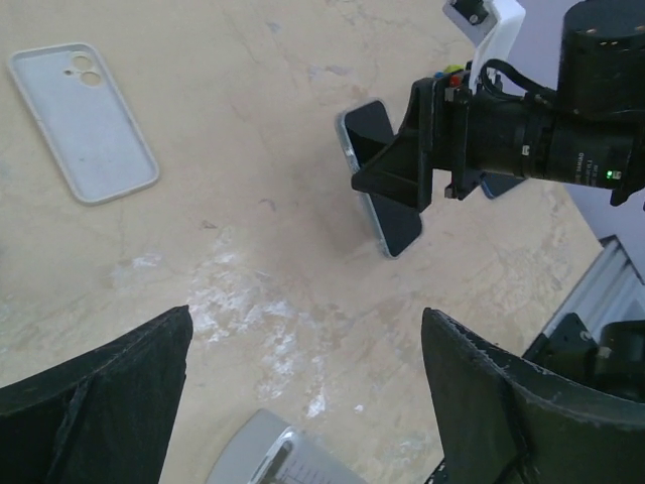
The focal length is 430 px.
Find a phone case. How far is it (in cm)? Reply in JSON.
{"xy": [62, 78], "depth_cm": 39.5}
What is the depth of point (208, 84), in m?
0.463
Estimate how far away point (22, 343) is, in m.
0.330
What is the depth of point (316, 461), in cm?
30.9
